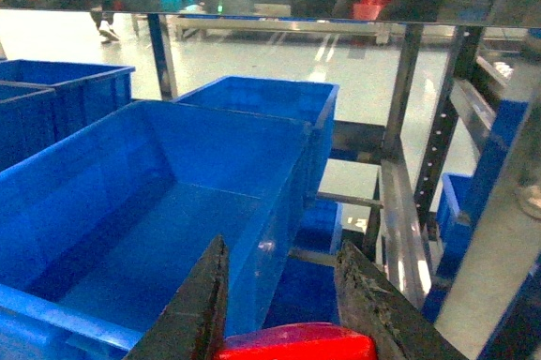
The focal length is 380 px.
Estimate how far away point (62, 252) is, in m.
0.536
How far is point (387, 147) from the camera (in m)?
0.916
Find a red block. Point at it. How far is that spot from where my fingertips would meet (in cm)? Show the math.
Where the fingertips would meet: pixel (279, 249), depth ≈ 10.1 cm
Red block: pixel (297, 357), depth ≈ 7.0 cm
Forward = object depth − fingertip depth = 7.0 − 10.1 = -3.1 cm
Right of the fingertips ≈ 0.1 cm
Down from the fingertips ≈ 1.3 cm
Distance = √(forward² + right² + down²) = √((-3.1)² + 0.1² + 1.3²) = 3.4 cm
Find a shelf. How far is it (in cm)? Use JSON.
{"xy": [400, 90], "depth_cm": 89.4}
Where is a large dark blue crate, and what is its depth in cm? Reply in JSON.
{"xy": [82, 202], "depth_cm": 55.9}
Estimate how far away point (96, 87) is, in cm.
101.4
